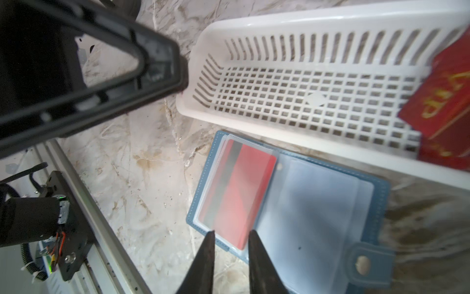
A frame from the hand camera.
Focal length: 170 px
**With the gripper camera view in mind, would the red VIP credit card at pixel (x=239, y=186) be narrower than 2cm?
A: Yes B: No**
B

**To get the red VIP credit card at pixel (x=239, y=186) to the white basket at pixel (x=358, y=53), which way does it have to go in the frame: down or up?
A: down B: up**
B

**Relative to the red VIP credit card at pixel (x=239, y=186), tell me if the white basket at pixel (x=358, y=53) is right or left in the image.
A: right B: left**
A

